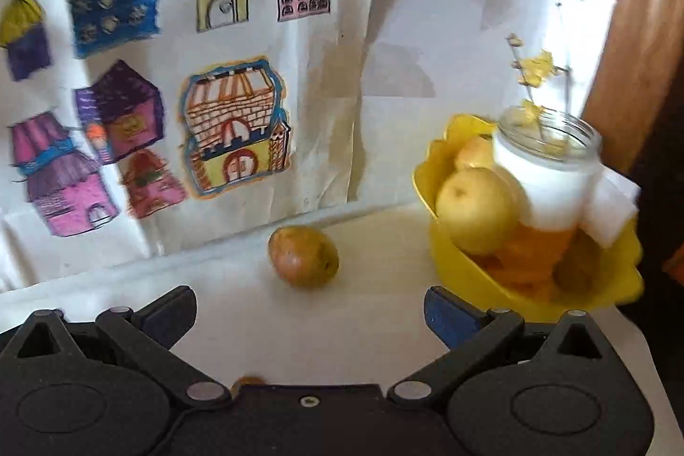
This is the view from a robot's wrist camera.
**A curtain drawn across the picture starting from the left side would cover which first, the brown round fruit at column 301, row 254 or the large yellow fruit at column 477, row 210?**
the brown round fruit

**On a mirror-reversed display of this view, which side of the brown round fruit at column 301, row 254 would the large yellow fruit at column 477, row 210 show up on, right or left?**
left

